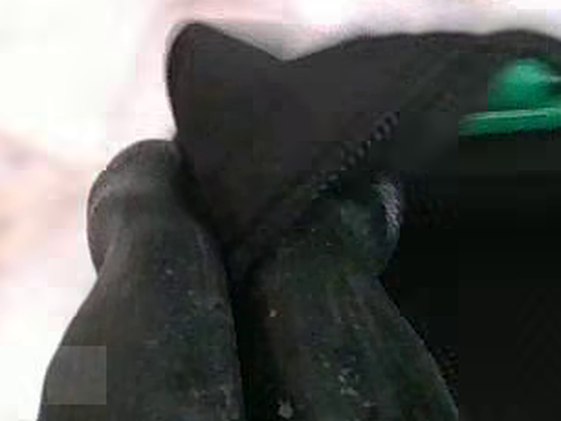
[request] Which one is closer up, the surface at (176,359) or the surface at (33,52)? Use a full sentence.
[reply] Looking at the surface at (176,359) and the surface at (33,52), the camera sits closer to the surface at (176,359).
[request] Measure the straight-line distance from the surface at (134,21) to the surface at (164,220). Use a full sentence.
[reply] The 3D distance between the surface at (134,21) and the surface at (164,220) comes to 69 cm.
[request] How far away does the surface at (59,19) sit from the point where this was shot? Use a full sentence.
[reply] From the lens, the surface at (59,19) is about 70 cm away.
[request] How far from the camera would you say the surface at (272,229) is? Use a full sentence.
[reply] In camera coordinates, the surface at (272,229) has a depth of 7 cm.
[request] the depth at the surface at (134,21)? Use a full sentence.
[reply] Relative to the camera, the surface at (134,21) sits at a depth of 72 cm.
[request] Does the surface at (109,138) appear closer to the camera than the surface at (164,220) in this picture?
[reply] no
